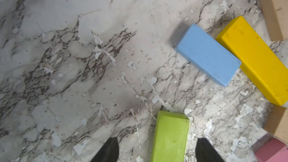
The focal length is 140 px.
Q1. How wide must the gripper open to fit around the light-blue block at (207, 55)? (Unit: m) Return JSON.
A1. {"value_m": 0.031}

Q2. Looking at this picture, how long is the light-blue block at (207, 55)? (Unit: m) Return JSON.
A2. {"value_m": 0.062}

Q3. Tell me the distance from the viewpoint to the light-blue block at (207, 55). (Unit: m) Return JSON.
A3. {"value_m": 0.139}

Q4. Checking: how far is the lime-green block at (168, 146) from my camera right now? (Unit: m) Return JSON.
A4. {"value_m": 0.133}

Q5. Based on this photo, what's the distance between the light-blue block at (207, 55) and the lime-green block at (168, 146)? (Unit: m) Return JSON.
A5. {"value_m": 0.089}

